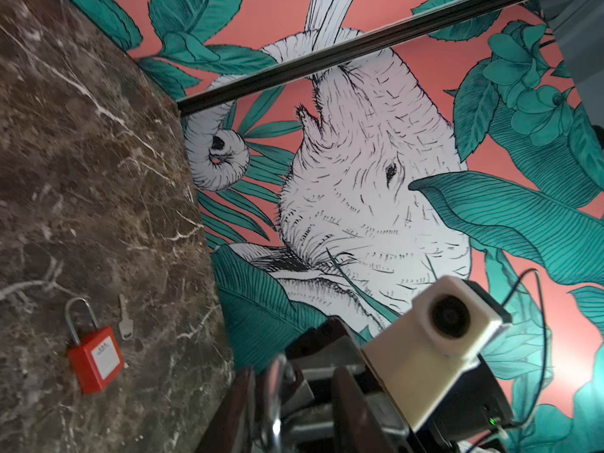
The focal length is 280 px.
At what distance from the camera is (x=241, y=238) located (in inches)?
29.23

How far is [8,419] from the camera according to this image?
0.680 ft

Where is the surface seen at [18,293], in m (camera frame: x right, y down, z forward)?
(-0.243, 0.054, 0.233)

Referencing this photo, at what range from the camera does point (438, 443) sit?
211 millimetres

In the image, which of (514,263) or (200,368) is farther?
(514,263)

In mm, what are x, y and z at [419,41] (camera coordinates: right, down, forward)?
(302, -447, 734)

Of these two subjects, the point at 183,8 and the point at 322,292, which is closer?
the point at 183,8

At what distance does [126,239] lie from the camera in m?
0.386

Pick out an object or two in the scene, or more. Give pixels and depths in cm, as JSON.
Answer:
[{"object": "small silver key", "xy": [125, 321], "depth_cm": 34.6}, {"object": "red padlock", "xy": [95, 360], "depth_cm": 27.1}]

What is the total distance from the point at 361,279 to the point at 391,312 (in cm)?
10.3

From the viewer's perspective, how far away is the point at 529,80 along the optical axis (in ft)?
2.310

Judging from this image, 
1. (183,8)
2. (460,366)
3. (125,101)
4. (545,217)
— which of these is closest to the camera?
(460,366)

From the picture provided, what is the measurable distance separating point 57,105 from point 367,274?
64.5 cm

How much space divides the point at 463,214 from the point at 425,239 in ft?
0.344

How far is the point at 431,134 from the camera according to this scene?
717mm

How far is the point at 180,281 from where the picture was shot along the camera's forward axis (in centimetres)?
50.1

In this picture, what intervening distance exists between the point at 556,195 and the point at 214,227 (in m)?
0.828

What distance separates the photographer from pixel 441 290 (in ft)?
0.537
